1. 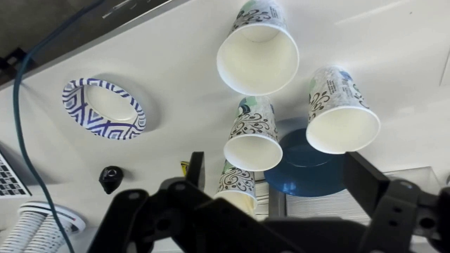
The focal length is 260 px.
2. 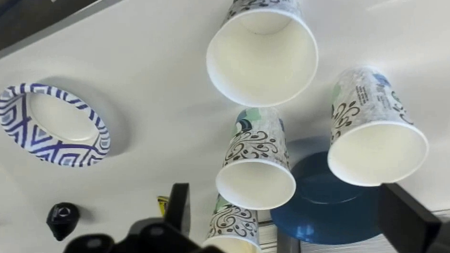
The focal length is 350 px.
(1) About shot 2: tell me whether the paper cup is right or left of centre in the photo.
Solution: right
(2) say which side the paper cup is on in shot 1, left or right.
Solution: right
